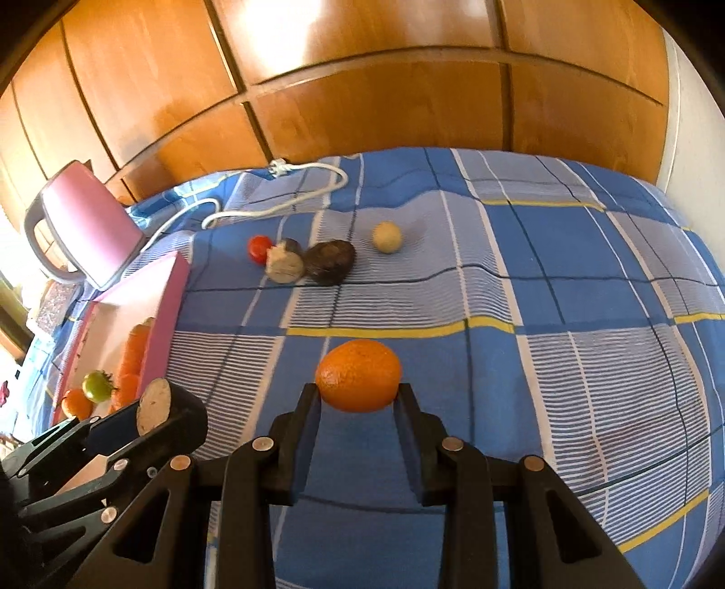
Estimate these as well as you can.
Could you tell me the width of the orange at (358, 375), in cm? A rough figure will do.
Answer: 4
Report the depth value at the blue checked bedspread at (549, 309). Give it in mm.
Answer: 161
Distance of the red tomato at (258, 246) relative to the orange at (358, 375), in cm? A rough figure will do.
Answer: 19
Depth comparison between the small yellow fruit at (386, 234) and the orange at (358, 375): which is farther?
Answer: small yellow fruit
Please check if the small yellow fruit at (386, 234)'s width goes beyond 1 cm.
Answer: Yes
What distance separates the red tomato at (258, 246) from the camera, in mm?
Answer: 248
